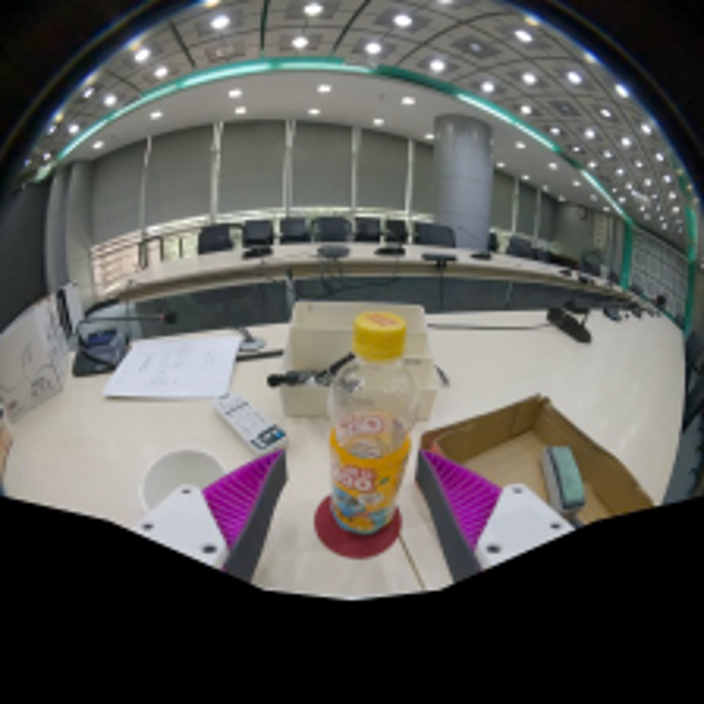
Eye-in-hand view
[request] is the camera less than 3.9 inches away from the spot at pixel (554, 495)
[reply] Nope.
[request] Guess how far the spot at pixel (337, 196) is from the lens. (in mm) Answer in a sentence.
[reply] Measured from the camera, the spot at pixel (337, 196) is 4793 millimetres away.
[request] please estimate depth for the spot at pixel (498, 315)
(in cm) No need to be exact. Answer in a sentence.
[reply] From the viewpoint of this photo, the spot at pixel (498, 315) is 81 centimetres away.
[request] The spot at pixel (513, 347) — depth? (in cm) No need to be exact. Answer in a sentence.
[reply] From the viewpoint of this photo, the spot at pixel (513, 347) is 61 centimetres away.
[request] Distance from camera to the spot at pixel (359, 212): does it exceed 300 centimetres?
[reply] Yep.
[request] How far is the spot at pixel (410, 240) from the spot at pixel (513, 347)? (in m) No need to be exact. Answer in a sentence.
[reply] The spot at pixel (410, 240) and the spot at pixel (513, 347) are 5.61 metres apart.
